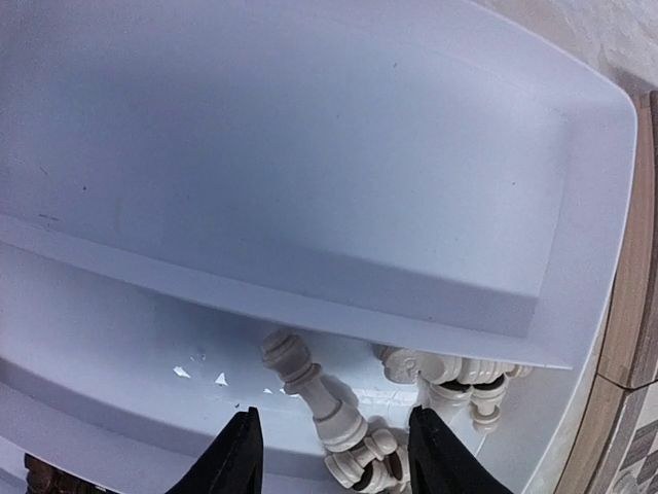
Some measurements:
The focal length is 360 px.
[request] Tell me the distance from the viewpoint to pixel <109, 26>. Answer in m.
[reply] 0.103 m.
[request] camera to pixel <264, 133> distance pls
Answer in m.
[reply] 0.116 m.
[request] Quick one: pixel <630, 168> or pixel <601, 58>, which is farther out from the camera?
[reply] Pixel <601, 58>.
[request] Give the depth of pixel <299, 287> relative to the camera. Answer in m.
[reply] 0.123 m.
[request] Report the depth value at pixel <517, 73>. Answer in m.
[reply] 0.112 m.
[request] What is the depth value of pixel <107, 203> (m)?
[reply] 0.112 m.
